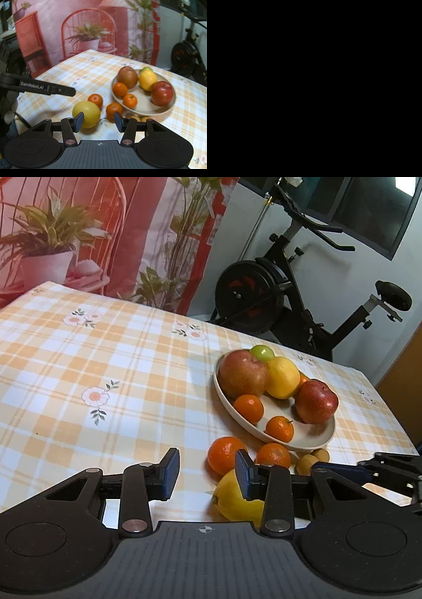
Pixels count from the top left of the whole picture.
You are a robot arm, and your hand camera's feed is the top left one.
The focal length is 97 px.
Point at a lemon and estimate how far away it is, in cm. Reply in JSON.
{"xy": [86, 114], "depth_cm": 15.0}
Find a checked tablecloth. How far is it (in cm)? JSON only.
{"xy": [90, 72], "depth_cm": 38.8}
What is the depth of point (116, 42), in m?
0.70
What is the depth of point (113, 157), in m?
0.04
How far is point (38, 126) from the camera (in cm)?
7.0
